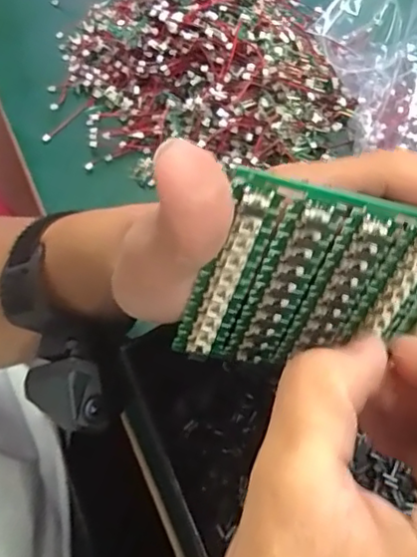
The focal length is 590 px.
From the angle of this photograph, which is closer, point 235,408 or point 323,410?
point 323,410

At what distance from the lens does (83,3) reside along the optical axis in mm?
542

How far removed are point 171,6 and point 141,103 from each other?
7.6 centimetres

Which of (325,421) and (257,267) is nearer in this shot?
(325,421)

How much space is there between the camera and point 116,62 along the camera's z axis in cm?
45.7

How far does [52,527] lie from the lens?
1.462 feet

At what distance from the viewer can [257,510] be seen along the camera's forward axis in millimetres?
155

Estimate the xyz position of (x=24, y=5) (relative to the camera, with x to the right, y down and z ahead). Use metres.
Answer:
(-0.181, -0.269, 0.563)

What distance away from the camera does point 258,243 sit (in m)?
0.178

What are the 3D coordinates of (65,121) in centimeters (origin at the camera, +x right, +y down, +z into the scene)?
(-10.9, -12.2, 45.2)

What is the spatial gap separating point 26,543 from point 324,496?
1.090ft

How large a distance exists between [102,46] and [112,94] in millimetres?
54

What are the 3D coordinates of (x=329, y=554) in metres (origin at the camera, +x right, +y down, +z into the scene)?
(0.027, 0.058, 0.140)

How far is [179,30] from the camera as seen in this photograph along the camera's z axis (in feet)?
1.358

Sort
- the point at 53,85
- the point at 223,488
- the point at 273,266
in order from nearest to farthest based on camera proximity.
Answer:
the point at 273,266, the point at 223,488, the point at 53,85

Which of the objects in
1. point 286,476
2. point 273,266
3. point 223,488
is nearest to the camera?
point 286,476

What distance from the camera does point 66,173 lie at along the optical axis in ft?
1.420

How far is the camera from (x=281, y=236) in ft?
0.573

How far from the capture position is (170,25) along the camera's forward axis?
0.413m

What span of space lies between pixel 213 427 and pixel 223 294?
4.36 inches

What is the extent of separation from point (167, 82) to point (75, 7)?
18.1 cm
